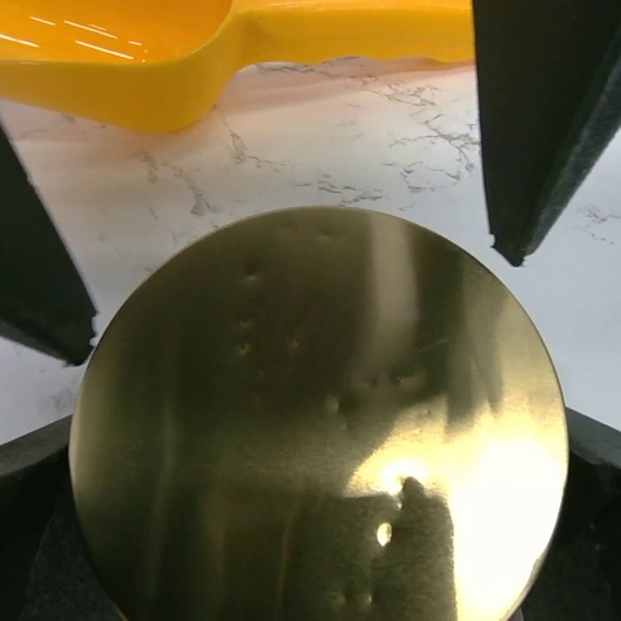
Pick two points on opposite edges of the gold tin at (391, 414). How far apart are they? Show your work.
Physical size ≈ 8.0 cm
Opposite edges: (75, 414), (563, 414)
Size in the image = 563 - 75 = 488 px
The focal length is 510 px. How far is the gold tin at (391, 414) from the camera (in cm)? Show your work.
Distance = focal length · physical size / size in the image = 510 · 8.0 / 488 = 8.4 cm
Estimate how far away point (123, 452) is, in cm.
8.0
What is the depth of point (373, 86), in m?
0.205
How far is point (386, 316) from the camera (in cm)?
8.8
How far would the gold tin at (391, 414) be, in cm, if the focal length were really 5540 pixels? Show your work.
Distance = focal length · physical size / size in the image = 5540 · 8.0 / 488 = 90.8 cm
